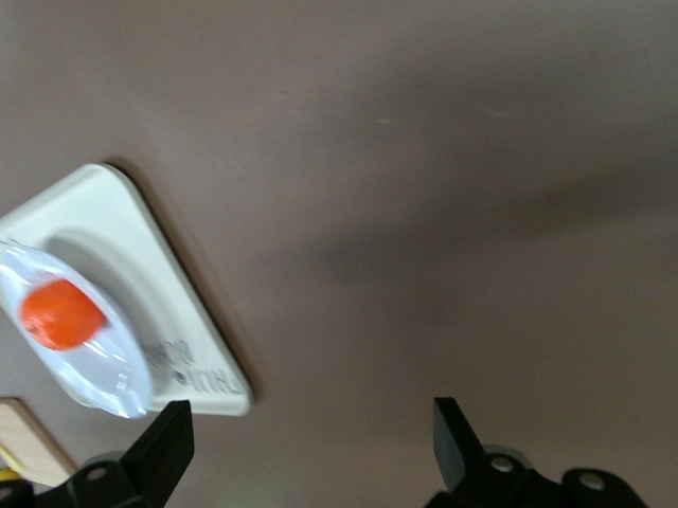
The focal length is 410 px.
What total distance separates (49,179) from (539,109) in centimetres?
42.6

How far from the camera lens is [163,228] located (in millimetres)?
349

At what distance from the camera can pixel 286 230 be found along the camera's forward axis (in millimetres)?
289

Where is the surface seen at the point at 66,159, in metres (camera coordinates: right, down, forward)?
(-0.248, -0.087, 0.365)

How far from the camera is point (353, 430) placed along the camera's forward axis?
0.359m

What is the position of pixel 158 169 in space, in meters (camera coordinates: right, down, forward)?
(-0.143, -0.067, 0.319)

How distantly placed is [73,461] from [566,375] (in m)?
0.926

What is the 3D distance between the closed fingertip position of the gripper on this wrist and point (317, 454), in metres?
0.274

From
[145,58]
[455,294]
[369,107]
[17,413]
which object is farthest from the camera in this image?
[17,413]

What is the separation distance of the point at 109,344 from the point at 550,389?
0.470 m

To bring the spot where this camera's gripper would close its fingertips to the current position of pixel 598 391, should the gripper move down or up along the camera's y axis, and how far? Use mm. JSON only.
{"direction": "down", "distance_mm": 20}

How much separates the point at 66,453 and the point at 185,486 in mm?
375

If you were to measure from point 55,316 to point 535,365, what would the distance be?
436mm

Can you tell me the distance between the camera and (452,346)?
0.271 meters

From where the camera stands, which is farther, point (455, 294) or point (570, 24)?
point (455, 294)

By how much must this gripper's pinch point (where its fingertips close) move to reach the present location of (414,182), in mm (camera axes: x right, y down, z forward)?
(52, -101, 68)

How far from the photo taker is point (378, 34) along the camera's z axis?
0.204 metres

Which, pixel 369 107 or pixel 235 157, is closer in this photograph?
pixel 369 107

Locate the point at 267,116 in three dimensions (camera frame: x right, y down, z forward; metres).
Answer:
(-0.046, -0.086, 0.255)

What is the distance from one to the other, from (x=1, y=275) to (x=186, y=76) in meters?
0.456

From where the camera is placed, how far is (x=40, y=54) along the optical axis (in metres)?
0.319

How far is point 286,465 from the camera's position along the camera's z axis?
0.439 meters

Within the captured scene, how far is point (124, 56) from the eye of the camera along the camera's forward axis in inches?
11.17

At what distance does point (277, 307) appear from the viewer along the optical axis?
33.0cm

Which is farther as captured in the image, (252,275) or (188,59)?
(252,275)

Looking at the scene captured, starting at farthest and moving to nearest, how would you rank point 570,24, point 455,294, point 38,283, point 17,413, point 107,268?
point 17,413
point 38,283
point 107,268
point 455,294
point 570,24

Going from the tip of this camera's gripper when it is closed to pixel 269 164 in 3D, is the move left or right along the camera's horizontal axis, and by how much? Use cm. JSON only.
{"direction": "left", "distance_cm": 3.7}
